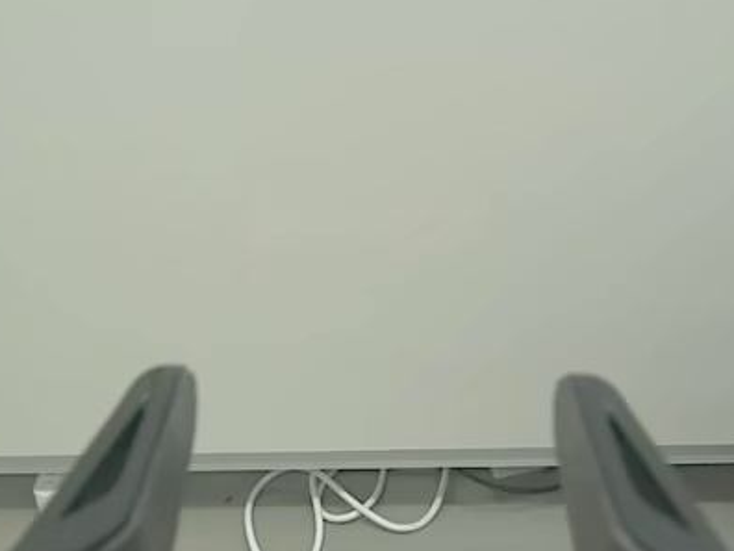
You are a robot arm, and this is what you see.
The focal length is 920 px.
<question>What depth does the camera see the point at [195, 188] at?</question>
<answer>Roughly 29.1 inches</answer>
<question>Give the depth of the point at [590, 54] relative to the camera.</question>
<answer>Roughly 25.7 inches</answer>
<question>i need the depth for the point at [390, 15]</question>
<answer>Roughly 26.0 inches</answer>
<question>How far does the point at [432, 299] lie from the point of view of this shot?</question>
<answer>Roughly 29.6 inches</answer>
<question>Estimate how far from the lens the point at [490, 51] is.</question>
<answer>Roughly 26.1 inches</answer>
